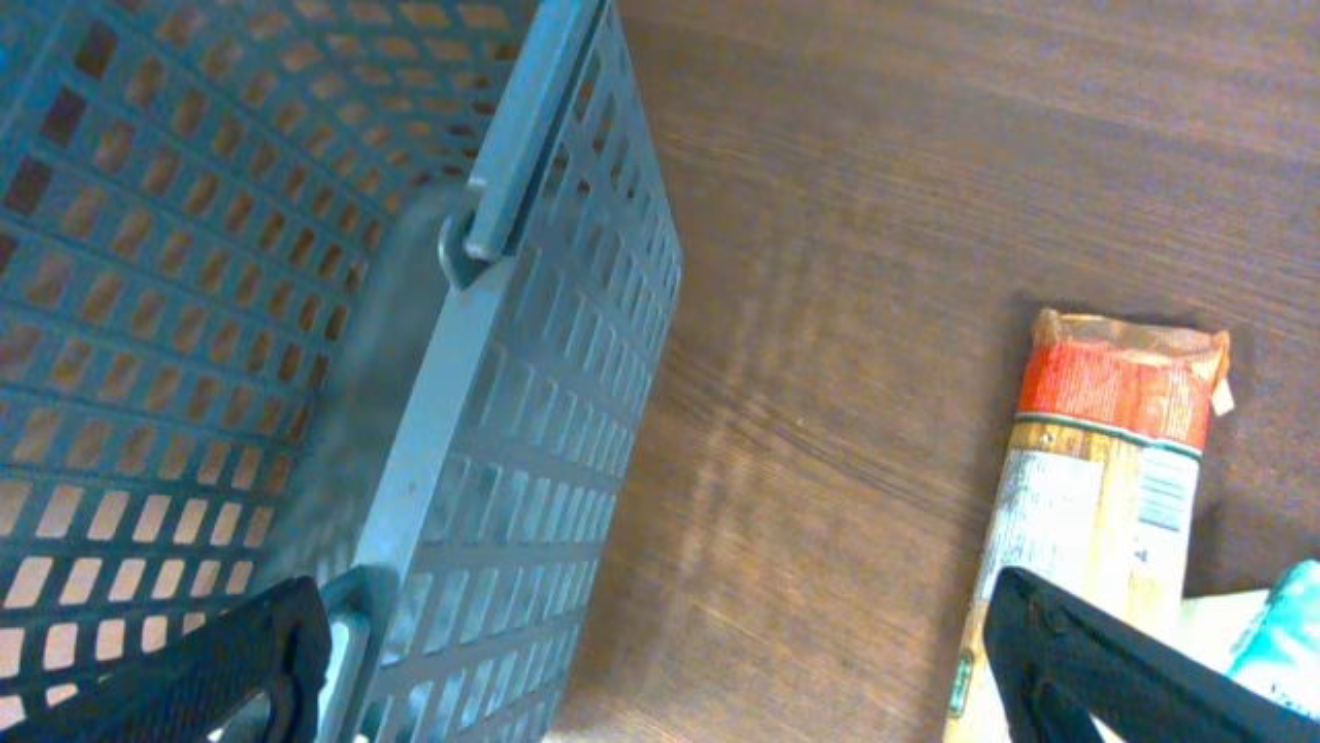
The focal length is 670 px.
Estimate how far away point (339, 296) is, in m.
0.46
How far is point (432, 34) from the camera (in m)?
0.34
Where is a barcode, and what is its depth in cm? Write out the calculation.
Position in the image: (1166, 481)
Opposite edges: (1158, 526), (1171, 453)
Size in the image = √((1171 - 1158)² + (526 - 453)²) = 74 px
Physical size ≈ 3.7 cm
Depth = focal length · physical size / size in the image = 670 · 3.7 / 74 = 33.5 cm
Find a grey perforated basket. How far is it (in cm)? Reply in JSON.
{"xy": [291, 411], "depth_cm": 44.3}
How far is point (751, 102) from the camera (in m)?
0.49
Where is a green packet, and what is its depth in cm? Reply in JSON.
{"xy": [1275, 653], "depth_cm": 29.5}
